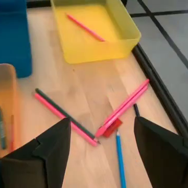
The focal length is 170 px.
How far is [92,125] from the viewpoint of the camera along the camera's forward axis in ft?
1.101

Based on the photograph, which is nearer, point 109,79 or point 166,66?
point 109,79

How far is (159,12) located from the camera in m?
2.166

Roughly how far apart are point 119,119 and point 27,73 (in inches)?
8.64

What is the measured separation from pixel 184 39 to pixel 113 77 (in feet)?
6.154

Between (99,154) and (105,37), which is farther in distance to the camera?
(105,37)

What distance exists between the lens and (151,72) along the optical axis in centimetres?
41.2

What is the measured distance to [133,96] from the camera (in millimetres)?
383

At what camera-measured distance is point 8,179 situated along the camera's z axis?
0.036 metres

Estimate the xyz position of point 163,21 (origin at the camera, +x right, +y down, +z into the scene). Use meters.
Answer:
(0.838, -0.879, 2.072)

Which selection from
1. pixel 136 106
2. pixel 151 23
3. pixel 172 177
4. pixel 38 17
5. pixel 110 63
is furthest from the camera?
pixel 151 23

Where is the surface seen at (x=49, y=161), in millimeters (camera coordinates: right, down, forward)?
(-17, 25, 62)

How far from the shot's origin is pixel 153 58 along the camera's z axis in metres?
1.689

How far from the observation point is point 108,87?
0.390 metres

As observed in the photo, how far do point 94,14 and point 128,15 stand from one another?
0.134m

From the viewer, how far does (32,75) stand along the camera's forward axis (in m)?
0.377

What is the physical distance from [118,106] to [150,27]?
6.137 feet
